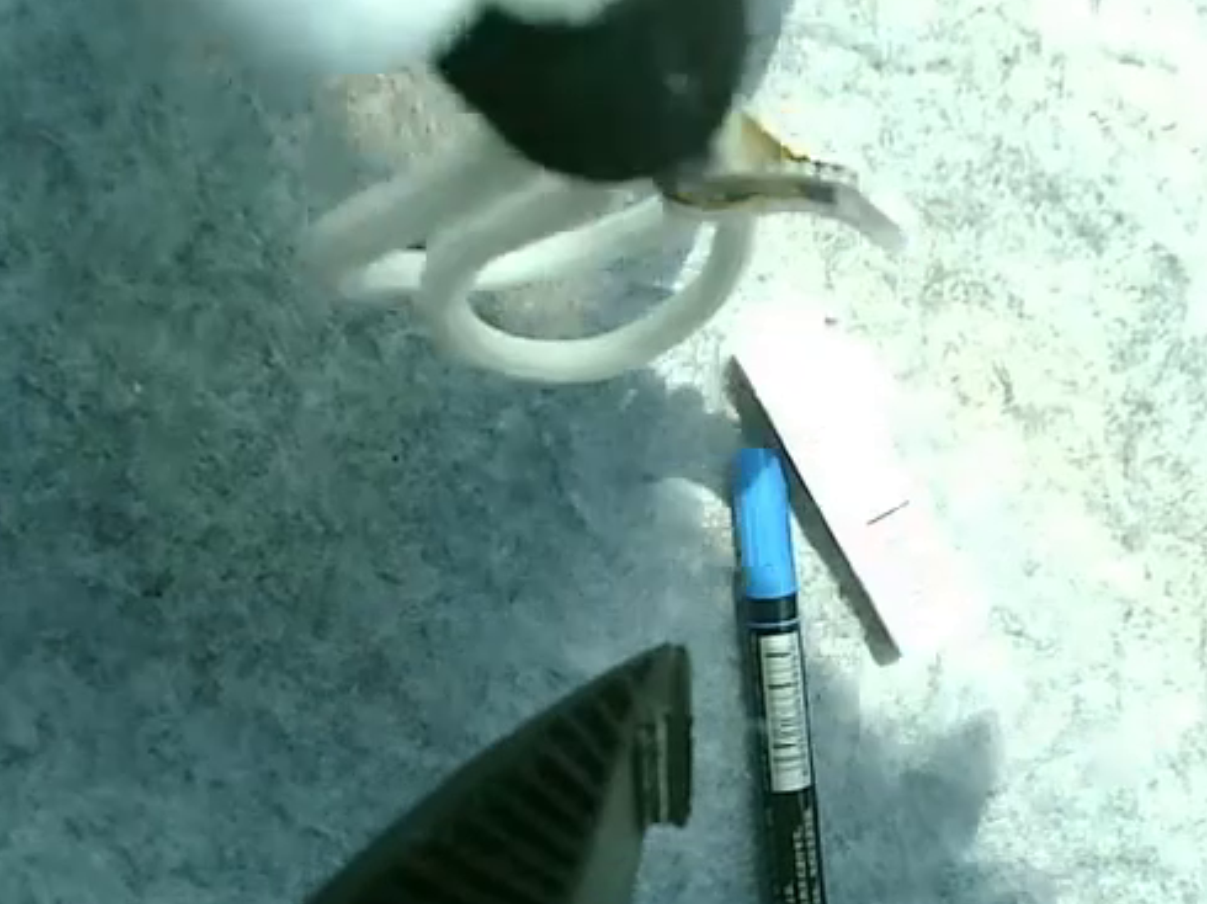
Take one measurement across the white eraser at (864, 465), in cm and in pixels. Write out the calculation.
Actual span ≈ 6.6 cm
Edge pixels: (778, 311), (959, 636)
Span in pixels = √((959 - 778)² + (636 - 311)²) = 372 px
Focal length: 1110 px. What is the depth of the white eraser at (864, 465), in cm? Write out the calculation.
Distance = focal length × actual span / span in pixels = 1110 × 6.6 / 372 = 19.7 cm
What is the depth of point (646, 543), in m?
0.20
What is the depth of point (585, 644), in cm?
19.9
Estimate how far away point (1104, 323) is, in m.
0.20
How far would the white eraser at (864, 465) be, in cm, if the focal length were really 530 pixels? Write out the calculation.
Distance = focal length × actual span / span in pixels = 530 × 6.6 / 372 = 9.4 cm
